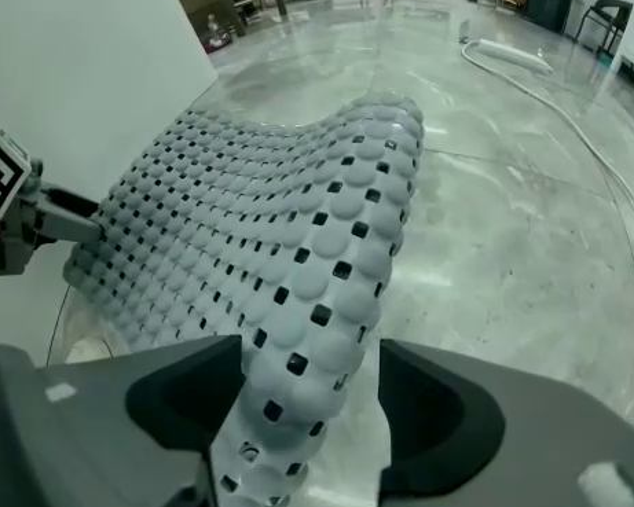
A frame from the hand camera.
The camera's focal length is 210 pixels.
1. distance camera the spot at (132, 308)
18.7 cm
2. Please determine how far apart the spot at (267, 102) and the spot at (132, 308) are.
39.0 cm
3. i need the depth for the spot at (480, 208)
16.6 cm
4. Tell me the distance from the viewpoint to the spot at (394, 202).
10.9 cm
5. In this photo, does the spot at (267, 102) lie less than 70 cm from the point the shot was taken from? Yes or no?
Yes
